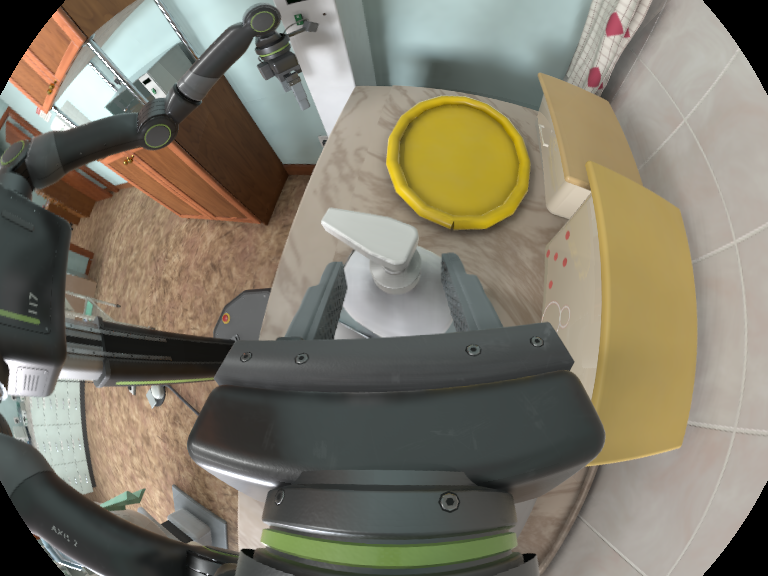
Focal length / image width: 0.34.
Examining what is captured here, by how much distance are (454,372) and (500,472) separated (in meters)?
0.029

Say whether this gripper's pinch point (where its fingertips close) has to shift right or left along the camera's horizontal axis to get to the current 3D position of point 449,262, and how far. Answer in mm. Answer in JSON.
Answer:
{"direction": "right", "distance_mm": 32}

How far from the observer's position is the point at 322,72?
48.8 cm

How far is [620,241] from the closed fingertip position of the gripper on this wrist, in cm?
21.4

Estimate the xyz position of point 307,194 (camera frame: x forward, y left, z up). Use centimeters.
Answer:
(41.5, 13.2, 16.2)

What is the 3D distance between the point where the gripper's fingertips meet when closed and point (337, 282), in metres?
0.039

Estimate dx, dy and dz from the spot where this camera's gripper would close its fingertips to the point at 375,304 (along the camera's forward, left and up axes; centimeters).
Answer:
(1.9, 1.2, -2.3)

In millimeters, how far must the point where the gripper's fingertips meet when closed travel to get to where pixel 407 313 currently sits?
34

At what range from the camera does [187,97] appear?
0.288 metres

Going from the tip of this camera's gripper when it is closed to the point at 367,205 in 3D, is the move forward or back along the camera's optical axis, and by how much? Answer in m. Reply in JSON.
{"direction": "forward", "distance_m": 0.233}

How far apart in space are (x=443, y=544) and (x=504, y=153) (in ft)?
1.670

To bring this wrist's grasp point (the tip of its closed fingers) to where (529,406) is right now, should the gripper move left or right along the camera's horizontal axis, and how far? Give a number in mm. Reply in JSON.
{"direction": "right", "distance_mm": 28}

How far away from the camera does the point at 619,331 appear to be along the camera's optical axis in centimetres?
14.8

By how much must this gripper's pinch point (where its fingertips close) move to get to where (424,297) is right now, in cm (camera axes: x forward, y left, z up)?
(1.4, -2.2, -1.7)

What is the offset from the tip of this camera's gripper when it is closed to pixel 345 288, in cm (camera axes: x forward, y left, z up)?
(0.0, 3.0, -1.1)

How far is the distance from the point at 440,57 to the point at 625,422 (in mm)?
976

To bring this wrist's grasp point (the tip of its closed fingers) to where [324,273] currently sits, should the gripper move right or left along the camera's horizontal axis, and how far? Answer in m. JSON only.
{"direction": "left", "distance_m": 0.040}

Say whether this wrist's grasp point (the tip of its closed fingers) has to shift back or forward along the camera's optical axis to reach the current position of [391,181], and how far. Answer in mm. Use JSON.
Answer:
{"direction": "forward", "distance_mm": 239}

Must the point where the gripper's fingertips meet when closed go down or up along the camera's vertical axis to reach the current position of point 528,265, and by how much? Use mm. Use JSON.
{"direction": "up", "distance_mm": 23}

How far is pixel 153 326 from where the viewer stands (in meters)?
1.353
